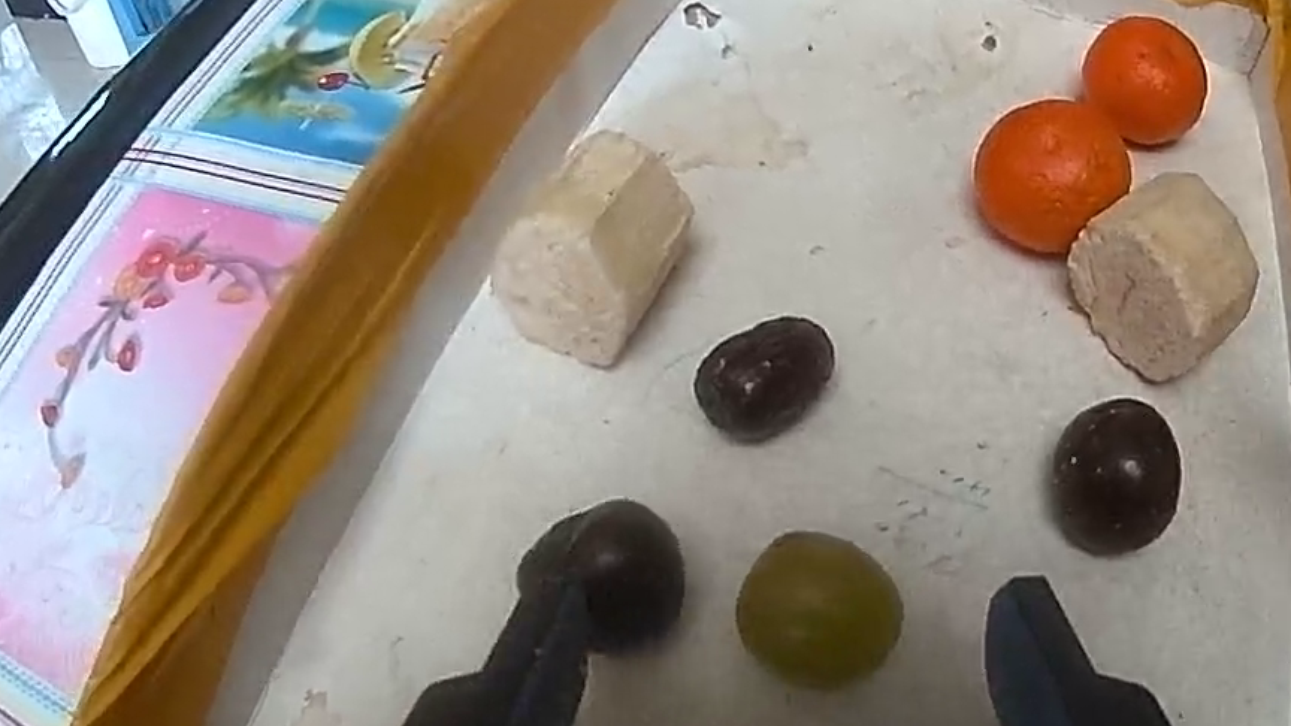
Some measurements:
(1) From the viewpoint of someone standing in front of the camera but facing toward the lens, on which side, left or right, does the pale cut block at column 584, row 257 sit relative to the green fruit at column 816, row 601?
Solution: right
(2) If the robot collected items in top-down order as shown in the photo, which of the green fruit at column 816, row 601 or the pale cut block at column 584, row 257 would be collected earlier?
Solution: the pale cut block
(3) Which would survive longer if the image were gradually cropped from the right: the green fruit at column 816, row 601 or the pale cut block at column 584, row 257?
Solution: the pale cut block
